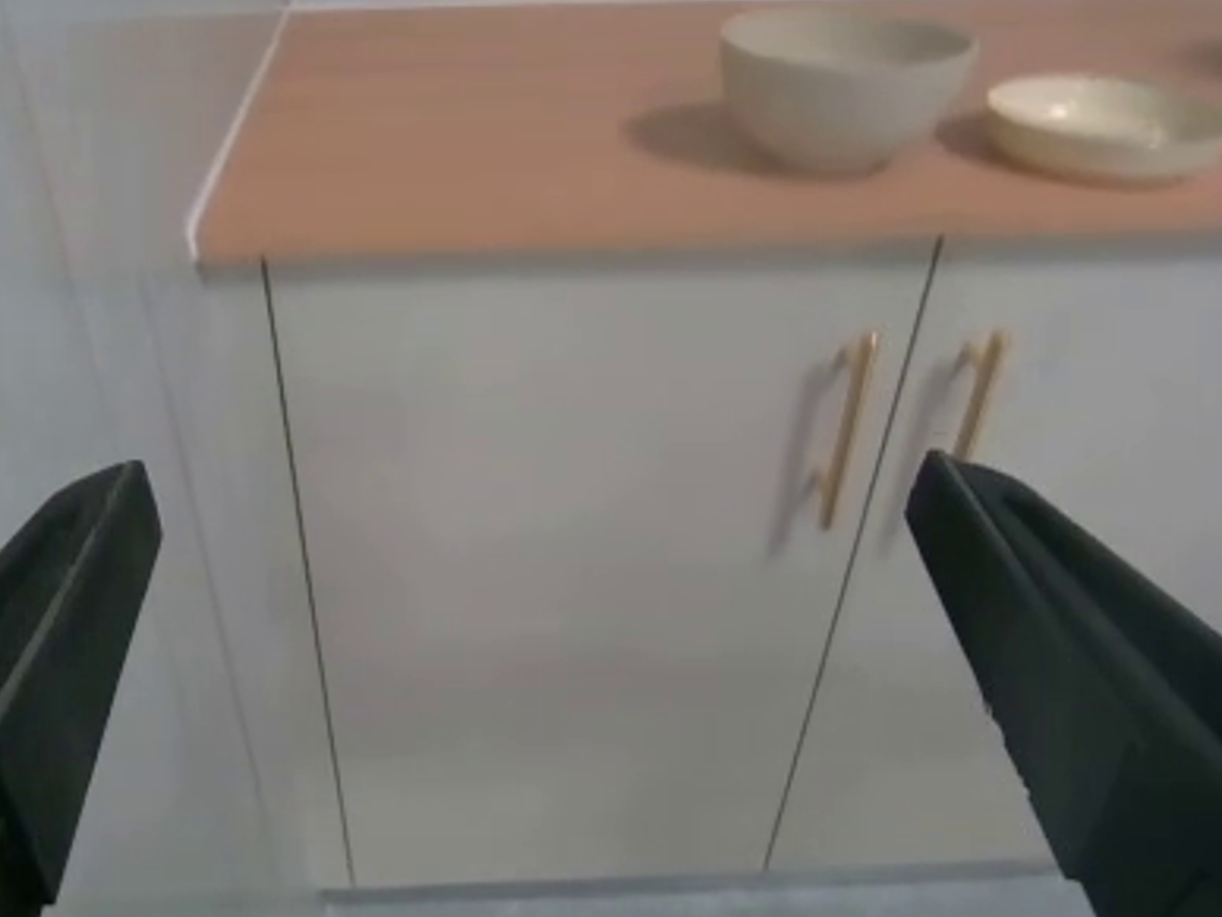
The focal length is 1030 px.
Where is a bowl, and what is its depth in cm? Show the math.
Pixel: (839, 77)
Opposite edges: (722, 72), (942, 110)
Span in pixels = √((942 − 722)² + (110 − 72)²) = 223 px
Real span ≈ 12.1 cm
Distance = focal length × real span / span in pixels = 1030 × 12.1 / 223 = 55.9 cm
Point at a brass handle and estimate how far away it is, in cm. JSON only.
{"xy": [981, 360], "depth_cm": 62.4}
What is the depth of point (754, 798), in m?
0.90
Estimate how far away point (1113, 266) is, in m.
0.59
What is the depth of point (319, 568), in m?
0.69
